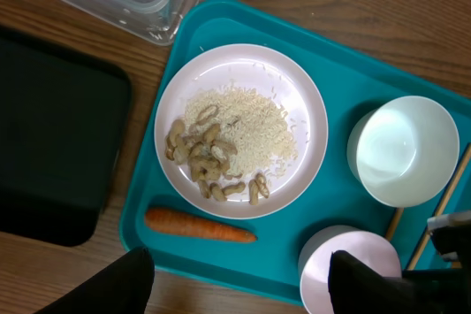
Tell me: does a rightward step of the gripper take it toward the white bowl at (403,144)? True or false?
True
Seen from the wrist camera, is moving the carrot toward the white bowl at (403,144) a move to the right or to the left?
Right
Is the white plate at (242,65) beyond a 10 centimeters straight-line reach from the fingertips of the gripper? True or false?
True
